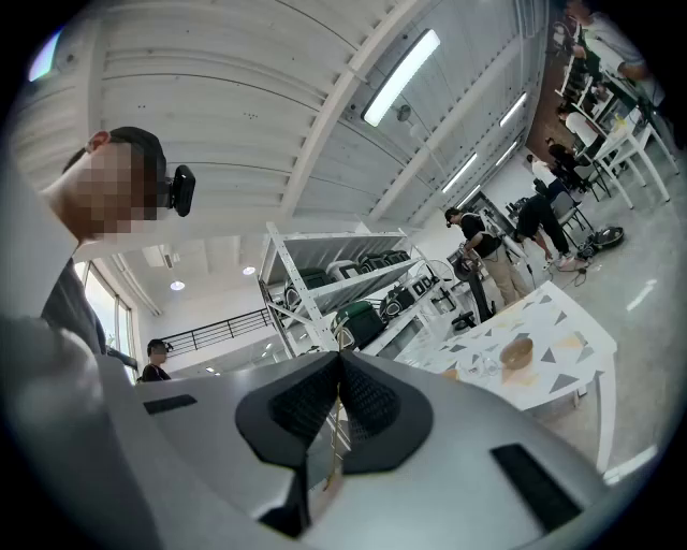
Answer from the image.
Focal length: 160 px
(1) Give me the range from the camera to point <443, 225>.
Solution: Estimated at 5.207 m.
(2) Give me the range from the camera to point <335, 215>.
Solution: Estimated at 2.687 m.
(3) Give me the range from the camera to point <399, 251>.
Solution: Estimated at 2.060 m.
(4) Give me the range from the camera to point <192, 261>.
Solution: Estimated at 3.369 m.
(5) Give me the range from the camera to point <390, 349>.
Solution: Estimated at 4.126 m.
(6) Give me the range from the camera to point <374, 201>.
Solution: Estimated at 3.136 m.
